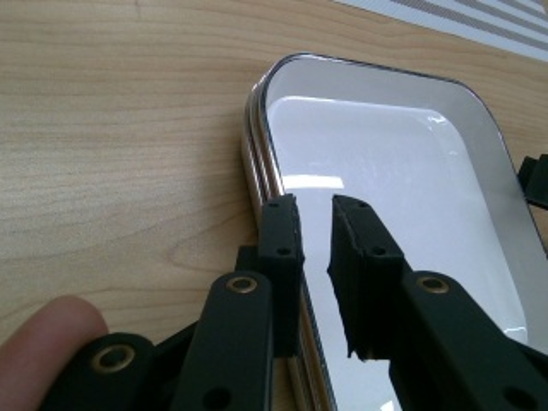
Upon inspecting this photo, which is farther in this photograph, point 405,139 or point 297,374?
point 405,139

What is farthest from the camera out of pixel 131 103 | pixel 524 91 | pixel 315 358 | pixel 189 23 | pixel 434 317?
pixel 524 91

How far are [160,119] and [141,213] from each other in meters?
0.037

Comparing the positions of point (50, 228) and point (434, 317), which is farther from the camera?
point (50, 228)

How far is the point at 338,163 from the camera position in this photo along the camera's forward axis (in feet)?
0.557

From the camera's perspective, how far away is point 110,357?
0.056m

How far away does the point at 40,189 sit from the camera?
0.363ft

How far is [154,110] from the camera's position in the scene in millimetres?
137

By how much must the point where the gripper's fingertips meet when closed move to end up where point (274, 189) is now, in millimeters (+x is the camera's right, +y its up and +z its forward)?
(-11, 13, 3)

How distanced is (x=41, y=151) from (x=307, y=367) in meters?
0.102

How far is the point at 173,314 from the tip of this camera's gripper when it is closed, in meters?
0.052

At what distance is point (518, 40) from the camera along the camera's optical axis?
0.352m

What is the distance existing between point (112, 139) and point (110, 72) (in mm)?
26

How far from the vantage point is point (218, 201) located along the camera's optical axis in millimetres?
139

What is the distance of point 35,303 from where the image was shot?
102mm

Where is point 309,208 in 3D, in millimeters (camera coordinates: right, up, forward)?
(15, -1, 154)

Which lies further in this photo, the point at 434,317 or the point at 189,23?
the point at 189,23

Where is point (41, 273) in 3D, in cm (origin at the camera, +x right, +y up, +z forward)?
(-6.5, -1.9, 10.5)

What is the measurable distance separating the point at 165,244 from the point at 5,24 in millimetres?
86

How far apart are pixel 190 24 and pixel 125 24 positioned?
27 millimetres

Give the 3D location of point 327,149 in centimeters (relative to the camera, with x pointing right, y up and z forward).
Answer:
(2.5, 2.5, 16.9)

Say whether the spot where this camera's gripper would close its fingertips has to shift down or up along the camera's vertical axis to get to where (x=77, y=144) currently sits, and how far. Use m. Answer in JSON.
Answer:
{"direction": "up", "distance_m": 0.027}

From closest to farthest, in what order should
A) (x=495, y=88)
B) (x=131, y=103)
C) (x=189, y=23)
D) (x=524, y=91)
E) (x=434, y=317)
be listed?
(x=434, y=317) < (x=131, y=103) < (x=189, y=23) < (x=495, y=88) < (x=524, y=91)

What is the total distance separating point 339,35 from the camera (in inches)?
8.21

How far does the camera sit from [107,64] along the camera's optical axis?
133 mm

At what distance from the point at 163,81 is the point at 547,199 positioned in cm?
18.9

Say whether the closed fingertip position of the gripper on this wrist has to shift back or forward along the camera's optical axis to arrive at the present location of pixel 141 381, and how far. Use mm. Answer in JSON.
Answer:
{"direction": "back", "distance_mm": 62}
